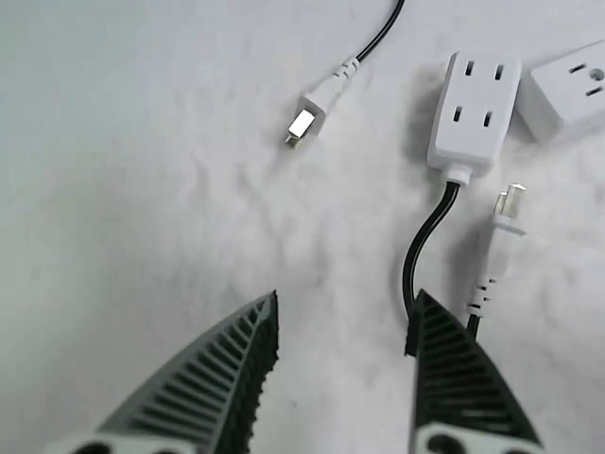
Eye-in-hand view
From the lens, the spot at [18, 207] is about 191 millimetres away.
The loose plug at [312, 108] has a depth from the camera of 165 millimetres.
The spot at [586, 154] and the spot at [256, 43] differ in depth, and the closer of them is the spot at [586, 154].
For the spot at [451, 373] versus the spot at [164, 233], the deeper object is the spot at [164, 233].
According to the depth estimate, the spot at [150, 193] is 183 millimetres from the camera.
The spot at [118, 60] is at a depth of 201 millimetres.
